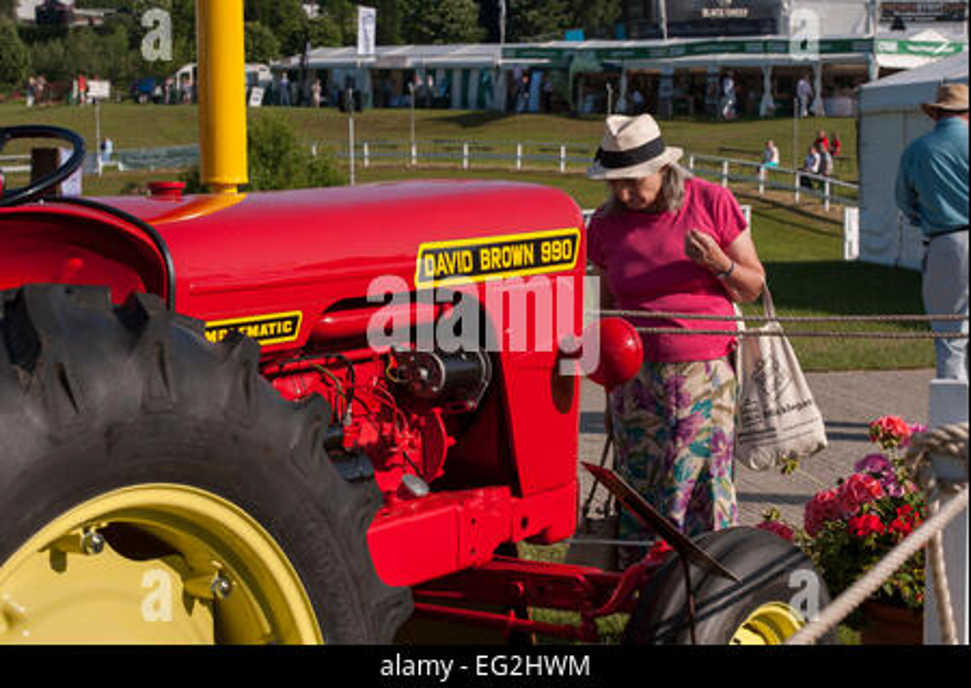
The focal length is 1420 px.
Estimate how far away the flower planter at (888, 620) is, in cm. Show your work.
Edges: (861, 629), (923, 629)
Actual size ≈ 18.2 cm
Apparent size = 923 − 861 = 62 px
Distance = focal length × actual size / apparent size = 1420 × 18.2 / 62 = 416.8 cm
